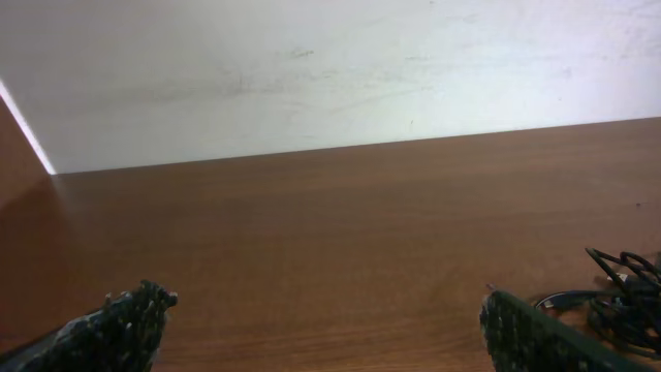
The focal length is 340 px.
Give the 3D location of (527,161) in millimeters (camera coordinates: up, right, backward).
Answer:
(38, 301, -511)

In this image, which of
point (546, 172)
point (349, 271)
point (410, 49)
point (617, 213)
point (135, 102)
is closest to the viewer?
point (349, 271)

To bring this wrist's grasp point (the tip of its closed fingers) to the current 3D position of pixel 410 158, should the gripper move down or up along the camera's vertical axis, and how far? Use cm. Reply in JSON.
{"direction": "up", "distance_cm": 8.0}

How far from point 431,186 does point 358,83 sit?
0.225m

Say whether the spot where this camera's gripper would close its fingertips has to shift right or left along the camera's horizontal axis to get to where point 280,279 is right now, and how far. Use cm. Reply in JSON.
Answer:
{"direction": "left", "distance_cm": 5.1}

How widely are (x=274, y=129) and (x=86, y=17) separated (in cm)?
33.8

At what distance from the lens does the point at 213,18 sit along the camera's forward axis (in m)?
0.527

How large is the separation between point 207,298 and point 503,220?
1.115 ft

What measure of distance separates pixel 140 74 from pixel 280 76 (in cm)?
23.7

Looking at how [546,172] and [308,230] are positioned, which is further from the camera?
[546,172]

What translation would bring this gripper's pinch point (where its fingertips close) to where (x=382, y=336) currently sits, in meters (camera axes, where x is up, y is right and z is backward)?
(-0.090, 0.044, -0.182)

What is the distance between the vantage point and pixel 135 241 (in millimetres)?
429

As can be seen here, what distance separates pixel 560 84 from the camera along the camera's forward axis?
58.1cm

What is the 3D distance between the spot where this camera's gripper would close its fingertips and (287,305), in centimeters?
23.6

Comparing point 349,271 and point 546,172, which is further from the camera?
point 546,172

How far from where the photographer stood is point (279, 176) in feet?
1.800

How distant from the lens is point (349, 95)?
58.9 centimetres

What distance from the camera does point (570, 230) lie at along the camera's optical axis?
0.366 metres

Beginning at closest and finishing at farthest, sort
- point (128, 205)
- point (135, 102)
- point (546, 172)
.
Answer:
1. point (546, 172)
2. point (128, 205)
3. point (135, 102)

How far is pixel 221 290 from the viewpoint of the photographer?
338mm

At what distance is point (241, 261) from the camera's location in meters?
0.375

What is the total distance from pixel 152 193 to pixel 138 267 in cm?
18.9

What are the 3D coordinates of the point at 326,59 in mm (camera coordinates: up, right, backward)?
(212, -7, -558)

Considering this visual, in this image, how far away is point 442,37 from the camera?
21.39 inches

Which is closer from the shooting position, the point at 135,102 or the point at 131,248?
the point at 131,248

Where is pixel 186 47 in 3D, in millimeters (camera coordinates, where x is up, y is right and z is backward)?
(229, -237, -547)

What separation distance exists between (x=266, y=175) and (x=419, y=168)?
0.247 metres
